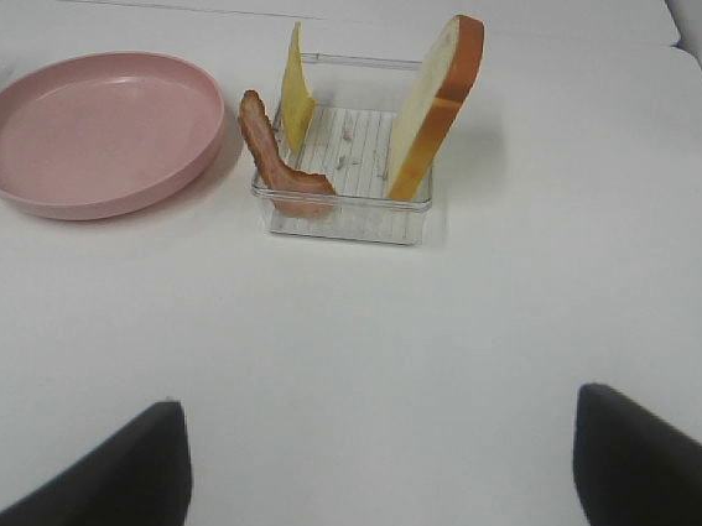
Prompt: Is 20 cm more than the distance from the fingertips to the bacon strip located at <280, 176>? True or false?
Response: False

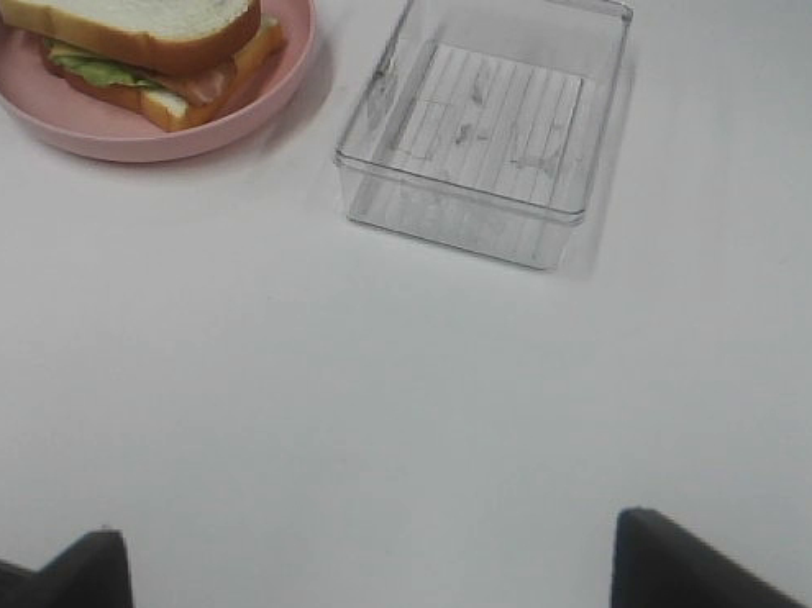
Prompt: Is 77 cm more than the distance from the fingertips to the plate located at <66, 118>? True or false?
Response: True

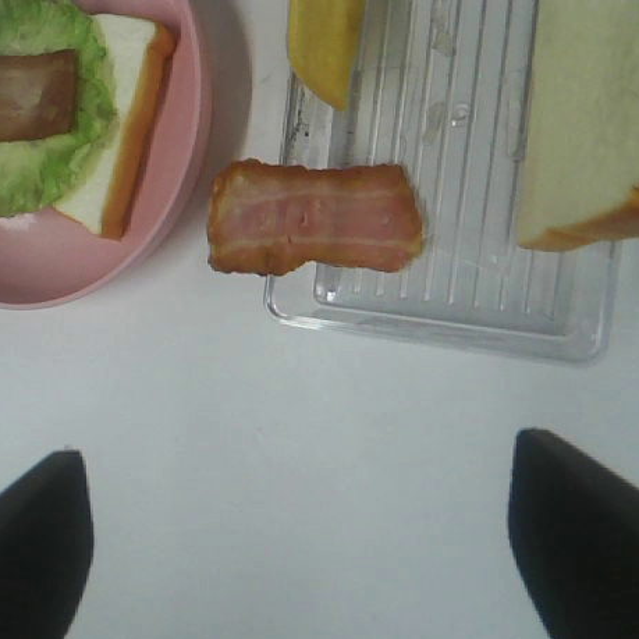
Prompt: Is 8 cm more than the distance from the fingertips to the bacon strip located at <279, 219>? True or false?
Response: False

